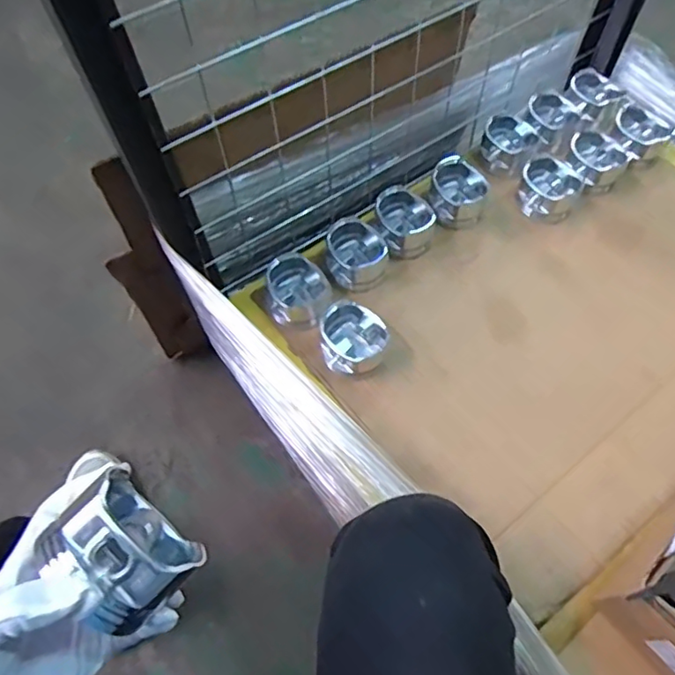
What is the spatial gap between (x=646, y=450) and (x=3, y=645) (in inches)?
22.40

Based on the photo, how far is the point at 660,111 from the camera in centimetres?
82.5

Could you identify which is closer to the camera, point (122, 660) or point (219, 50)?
point (219, 50)

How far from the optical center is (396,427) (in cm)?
63.0

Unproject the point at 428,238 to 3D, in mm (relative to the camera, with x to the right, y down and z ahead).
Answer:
(113, -123, 709)

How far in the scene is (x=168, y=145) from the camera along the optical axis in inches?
20.23

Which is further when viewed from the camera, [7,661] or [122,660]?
[122,660]

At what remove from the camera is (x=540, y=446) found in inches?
23.74

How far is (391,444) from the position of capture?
0.62 m

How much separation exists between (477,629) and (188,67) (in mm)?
470

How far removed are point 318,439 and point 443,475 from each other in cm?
14.0

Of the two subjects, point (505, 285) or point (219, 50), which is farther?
point (505, 285)

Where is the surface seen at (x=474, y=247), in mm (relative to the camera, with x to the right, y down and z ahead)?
(177, -116, 735)

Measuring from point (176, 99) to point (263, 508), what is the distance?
22.50 inches

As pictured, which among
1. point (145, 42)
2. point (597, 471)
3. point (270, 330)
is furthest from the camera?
point (270, 330)

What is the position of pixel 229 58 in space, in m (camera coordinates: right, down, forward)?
(-0.092, -0.239, 0.494)

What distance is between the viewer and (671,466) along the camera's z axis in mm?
568

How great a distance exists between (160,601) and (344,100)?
49.6 centimetres

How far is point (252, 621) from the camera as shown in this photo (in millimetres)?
785

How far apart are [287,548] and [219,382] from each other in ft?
0.98

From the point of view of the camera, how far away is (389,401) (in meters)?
0.64

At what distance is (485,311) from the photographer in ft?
2.25

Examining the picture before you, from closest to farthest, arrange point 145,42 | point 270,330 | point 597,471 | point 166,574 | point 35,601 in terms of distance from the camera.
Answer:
point 35,601 → point 166,574 → point 145,42 → point 597,471 → point 270,330
